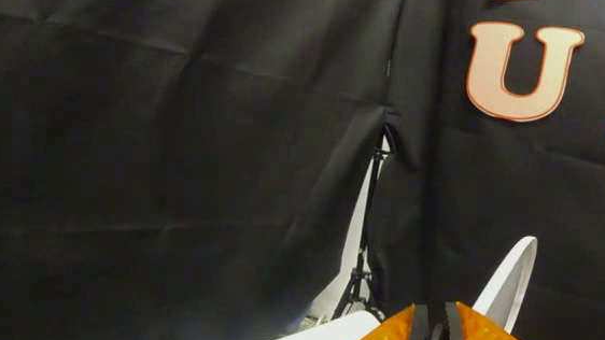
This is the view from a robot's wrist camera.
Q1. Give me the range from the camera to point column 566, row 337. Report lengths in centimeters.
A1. 71.9cm

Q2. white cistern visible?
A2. No

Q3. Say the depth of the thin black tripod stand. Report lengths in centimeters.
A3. 128.6cm

